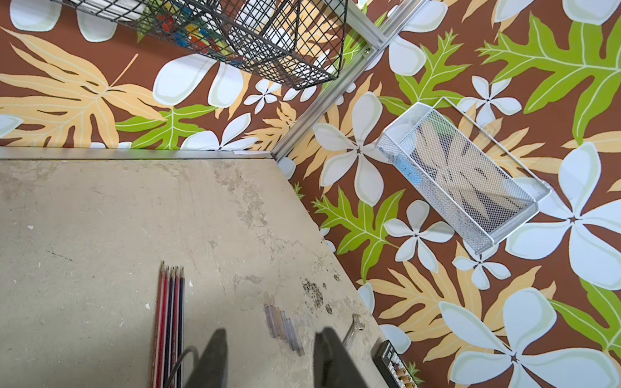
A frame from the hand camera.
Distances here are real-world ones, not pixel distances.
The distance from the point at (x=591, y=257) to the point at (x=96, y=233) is 31.6in.
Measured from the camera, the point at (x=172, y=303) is 15.9in away.
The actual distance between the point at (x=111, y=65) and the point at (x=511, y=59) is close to 28.0in.
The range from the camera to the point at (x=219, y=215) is 22.5in.
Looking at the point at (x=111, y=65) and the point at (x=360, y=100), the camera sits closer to the point at (x=111, y=65).
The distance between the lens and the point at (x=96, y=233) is 15.0in.
